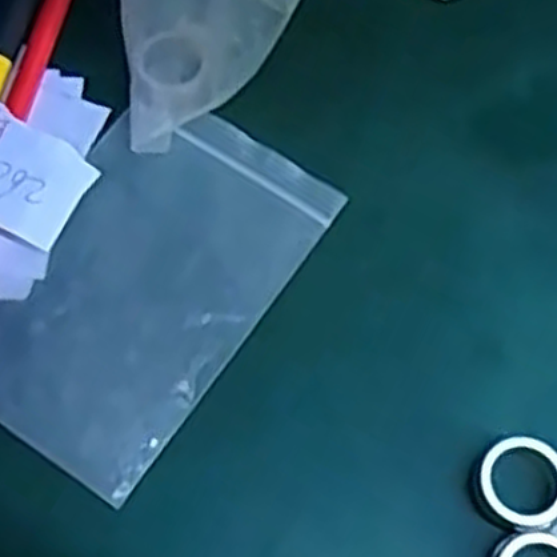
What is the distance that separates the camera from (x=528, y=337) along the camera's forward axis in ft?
1.042

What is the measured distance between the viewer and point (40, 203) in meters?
0.317

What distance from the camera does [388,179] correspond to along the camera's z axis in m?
0.338

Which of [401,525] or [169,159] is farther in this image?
[169,159]

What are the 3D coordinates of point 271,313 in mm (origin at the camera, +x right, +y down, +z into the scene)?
(-3, 11, 315)

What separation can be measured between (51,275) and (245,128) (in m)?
0.082

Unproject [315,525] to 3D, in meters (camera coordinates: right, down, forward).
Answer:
(0.011, 0.073, 0.293)

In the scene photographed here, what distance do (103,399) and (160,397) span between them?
1.8 centimetres

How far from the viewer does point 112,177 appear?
1.075ft

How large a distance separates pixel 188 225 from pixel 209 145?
0.095 ft

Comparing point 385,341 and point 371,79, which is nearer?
point 385,341

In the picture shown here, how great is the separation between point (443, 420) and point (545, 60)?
0.137 meters

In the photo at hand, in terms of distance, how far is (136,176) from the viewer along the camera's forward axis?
330mm

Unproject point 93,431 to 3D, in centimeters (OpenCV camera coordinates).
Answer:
(-5.6, 4.6, 29.6)

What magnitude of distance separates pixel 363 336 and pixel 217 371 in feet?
0.155

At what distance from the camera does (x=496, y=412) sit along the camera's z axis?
1.005ft

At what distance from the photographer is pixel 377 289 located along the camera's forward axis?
0.321 m

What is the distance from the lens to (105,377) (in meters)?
0.302

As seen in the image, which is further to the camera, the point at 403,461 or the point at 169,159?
the point at 169,159

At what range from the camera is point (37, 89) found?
1.104ft
